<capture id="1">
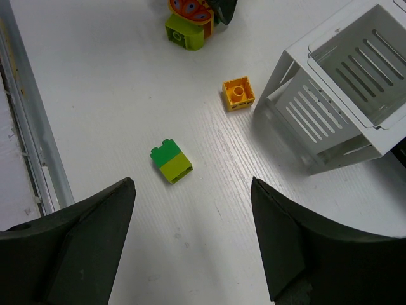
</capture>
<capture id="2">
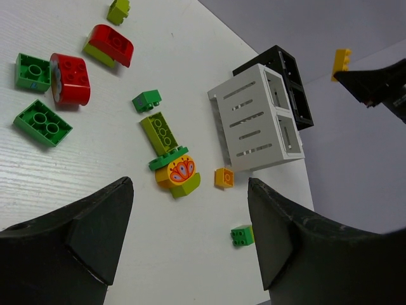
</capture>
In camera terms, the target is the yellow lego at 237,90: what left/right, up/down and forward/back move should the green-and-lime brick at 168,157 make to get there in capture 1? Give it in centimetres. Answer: right 8.2cm / up 8.3cm / forward 3.1cm
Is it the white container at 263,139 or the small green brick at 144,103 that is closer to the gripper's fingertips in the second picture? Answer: the small green brick
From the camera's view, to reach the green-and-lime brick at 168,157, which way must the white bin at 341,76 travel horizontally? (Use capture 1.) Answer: left
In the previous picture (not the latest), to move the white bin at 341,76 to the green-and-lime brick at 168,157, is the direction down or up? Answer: down
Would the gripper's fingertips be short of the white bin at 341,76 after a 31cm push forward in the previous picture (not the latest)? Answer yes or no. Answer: no
